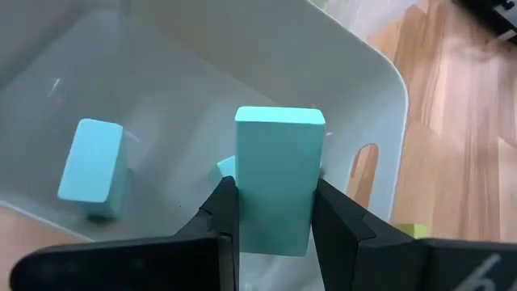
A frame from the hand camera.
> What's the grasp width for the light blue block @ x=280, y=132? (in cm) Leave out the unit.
2.9
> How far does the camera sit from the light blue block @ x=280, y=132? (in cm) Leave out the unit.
8.7
